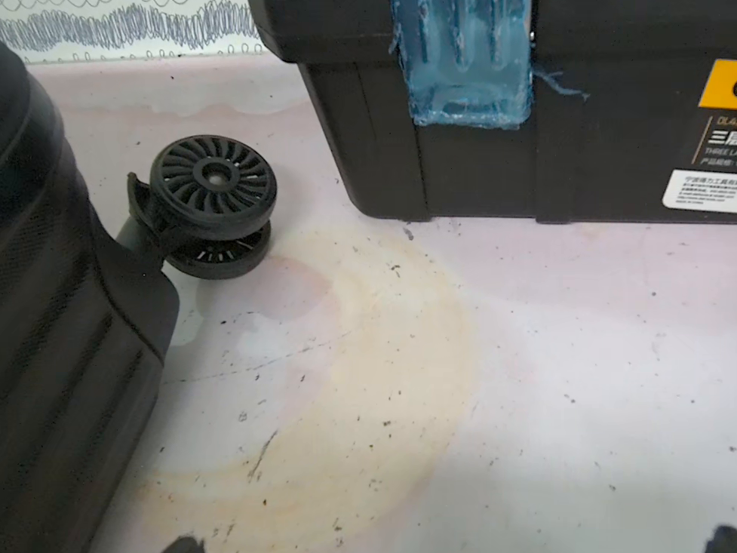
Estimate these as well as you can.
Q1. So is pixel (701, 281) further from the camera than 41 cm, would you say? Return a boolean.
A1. false

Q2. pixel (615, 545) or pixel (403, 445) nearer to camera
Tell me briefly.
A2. Comparing how far pixel (615, 545) and pixel (403, 445) are from the camera, the nearer is pixel (615, 545).

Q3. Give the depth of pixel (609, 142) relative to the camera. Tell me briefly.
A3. Pixel (609, 142) sits 19.1 cm from the camera.

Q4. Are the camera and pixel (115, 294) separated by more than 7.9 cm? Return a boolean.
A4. true

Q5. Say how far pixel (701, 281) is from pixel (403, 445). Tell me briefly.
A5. Going straight from pixel (701, 281) to pixel (403, 445) covers 13.9 cm.

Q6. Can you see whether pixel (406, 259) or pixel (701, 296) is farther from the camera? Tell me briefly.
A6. Checking pixel (406, 259) against pixel (701, 296), the farther from the camera turns out to be pixel (406, 259).

